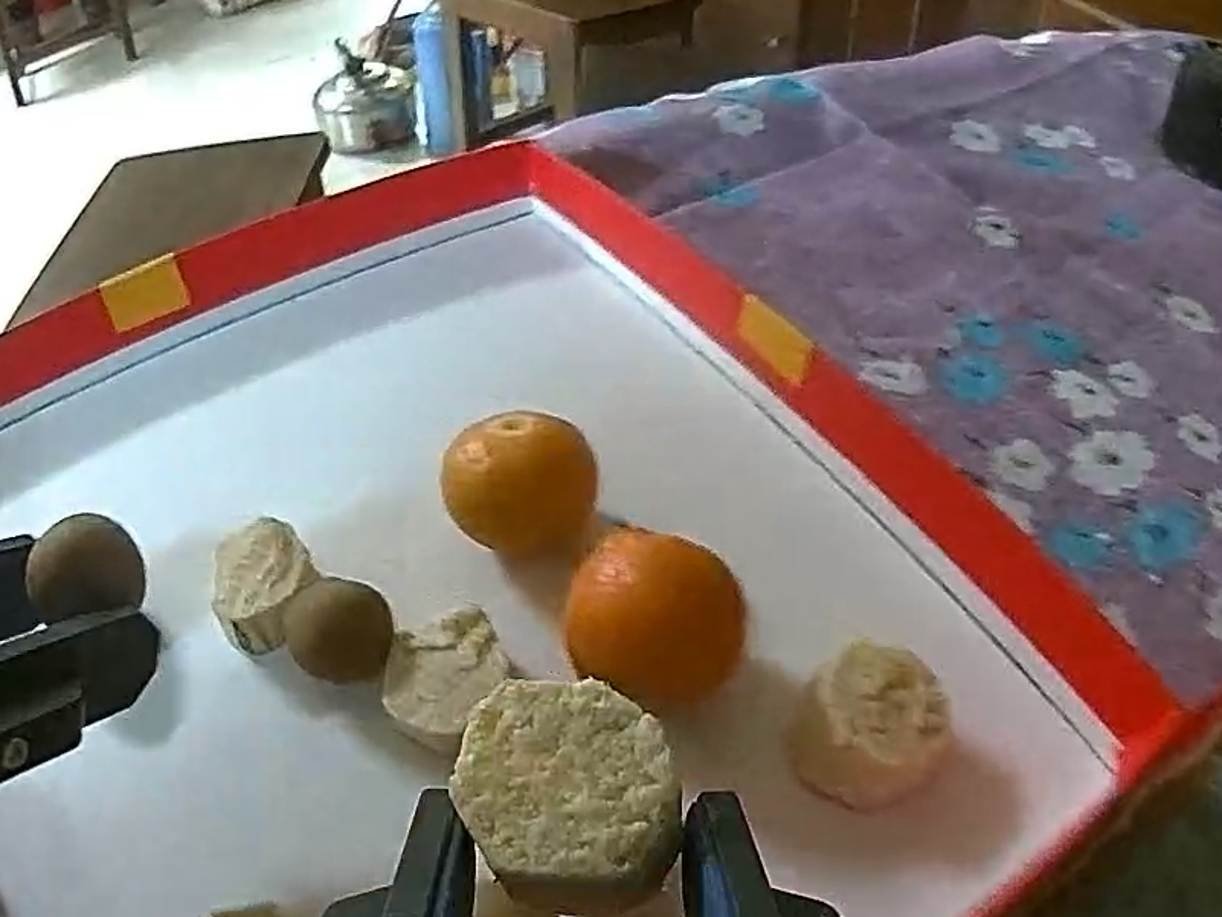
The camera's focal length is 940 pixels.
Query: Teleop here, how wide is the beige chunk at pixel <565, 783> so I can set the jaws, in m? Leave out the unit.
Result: 0.027
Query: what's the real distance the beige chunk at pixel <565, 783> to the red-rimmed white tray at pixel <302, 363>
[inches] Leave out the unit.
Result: 7.4
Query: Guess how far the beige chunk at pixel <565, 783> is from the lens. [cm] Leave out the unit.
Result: 10.7
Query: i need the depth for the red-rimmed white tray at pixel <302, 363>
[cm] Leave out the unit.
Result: 25.7
